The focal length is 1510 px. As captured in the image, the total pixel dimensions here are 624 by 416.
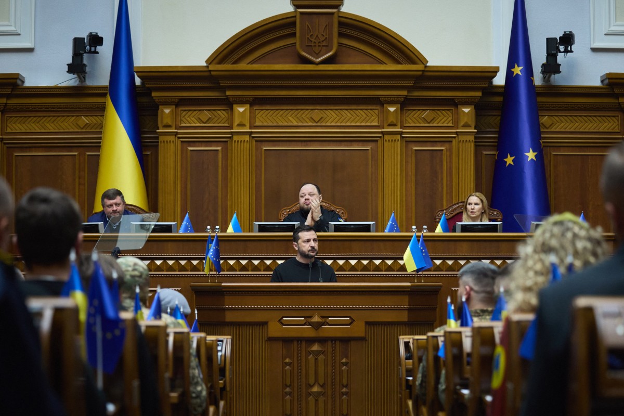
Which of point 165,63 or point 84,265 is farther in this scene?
point 165,63

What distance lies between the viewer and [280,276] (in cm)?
1262

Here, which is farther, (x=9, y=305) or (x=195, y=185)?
(x=195, y=185)

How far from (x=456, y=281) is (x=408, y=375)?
4.05 metres

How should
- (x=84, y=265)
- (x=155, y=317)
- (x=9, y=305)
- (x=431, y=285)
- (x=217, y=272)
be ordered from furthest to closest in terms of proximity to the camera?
(x=217, y=272), (x=431, y=285), (x=155, y=317), (x=84, y=265), (x=9, y=305)

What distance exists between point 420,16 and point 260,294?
1028 cm

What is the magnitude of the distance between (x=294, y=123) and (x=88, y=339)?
13880mm

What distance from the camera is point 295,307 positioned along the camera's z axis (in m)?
10.3

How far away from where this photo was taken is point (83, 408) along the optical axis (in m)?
3.95

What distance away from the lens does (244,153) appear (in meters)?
18.5

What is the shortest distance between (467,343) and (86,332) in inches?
79.2

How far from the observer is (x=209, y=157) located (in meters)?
18.7

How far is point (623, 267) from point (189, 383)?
3060mm

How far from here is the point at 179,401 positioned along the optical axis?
21.4 ft

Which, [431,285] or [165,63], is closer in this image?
[431,285]

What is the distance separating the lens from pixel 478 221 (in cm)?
1529

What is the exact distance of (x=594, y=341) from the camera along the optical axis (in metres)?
3.56

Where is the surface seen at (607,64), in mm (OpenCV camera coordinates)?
(3834, -1868, 19656)

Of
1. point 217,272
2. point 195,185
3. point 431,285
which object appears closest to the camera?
point 431,285

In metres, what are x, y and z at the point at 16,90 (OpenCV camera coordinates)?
(-3.74, -1.48, 19.12)

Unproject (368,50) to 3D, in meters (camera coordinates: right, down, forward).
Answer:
(0.70, -1.94, 18.58)

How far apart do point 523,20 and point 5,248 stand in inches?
612

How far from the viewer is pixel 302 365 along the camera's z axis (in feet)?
33.1
